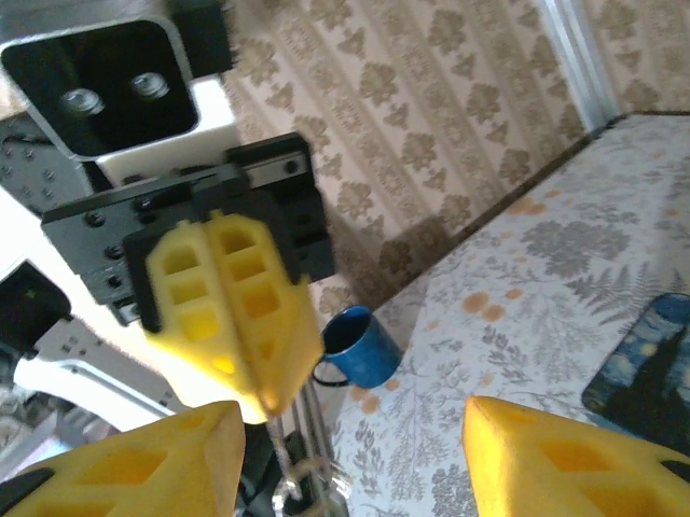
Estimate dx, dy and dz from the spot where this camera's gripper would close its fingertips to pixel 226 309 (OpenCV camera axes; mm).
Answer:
(-37, -21, 30)

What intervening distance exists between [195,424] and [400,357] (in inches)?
21.18

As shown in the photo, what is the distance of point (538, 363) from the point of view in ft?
1.504

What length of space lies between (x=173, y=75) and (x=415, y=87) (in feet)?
2.127

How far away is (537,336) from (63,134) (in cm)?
49.2

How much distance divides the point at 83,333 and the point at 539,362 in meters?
0.473

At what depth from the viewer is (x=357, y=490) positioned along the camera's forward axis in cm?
47.1

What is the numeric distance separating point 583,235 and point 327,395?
429mm

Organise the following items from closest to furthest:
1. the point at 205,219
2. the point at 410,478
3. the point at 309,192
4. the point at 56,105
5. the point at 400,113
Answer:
the point at 56,105 → the point at 205,219 → the point at 309,192 → the point at 410,478 → the point at 400,113

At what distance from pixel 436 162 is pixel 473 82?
14.8cm

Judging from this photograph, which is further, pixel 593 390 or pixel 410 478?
pixel 410 478

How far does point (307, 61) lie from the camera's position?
25.67 inches

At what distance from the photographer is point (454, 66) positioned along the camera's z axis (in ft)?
2.319

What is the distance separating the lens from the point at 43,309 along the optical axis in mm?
395

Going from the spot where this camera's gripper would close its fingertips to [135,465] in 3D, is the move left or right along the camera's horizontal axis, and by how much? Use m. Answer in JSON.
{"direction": "left", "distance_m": 0.038}

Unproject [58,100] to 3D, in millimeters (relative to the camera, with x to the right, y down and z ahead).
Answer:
(-78, -42, 112)

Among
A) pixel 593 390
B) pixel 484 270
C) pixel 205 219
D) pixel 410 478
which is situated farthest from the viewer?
pixel 484 270

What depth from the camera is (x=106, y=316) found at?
699mm

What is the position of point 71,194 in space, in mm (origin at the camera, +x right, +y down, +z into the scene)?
(-150, -35, 226)

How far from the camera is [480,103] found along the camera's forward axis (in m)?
0.738

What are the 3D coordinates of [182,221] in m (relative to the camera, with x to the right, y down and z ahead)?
(-0.055, -0.012, 0.140)

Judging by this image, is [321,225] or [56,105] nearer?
[56,105]

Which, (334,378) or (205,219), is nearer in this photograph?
(205,219)

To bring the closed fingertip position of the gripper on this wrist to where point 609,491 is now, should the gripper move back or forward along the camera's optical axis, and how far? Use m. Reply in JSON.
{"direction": "back", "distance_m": 0.035}

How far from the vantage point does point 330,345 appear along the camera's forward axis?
0.588 metres

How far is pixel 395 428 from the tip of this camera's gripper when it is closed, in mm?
452

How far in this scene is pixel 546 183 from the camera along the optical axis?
715mm
